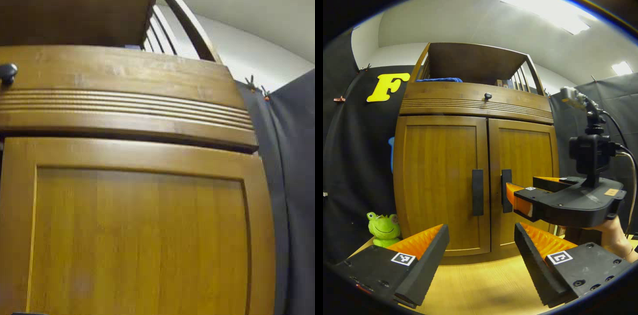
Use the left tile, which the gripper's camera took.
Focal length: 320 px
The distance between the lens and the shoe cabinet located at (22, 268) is 22.4 centimetres.
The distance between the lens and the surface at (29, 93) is 31.9 centimetres.
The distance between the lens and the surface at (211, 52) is 46.1 centimetres.
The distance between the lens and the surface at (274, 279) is 28.9 centimetres.
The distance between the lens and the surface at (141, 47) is 83.9 centimetres.
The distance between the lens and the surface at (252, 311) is 26.7 centimetres.
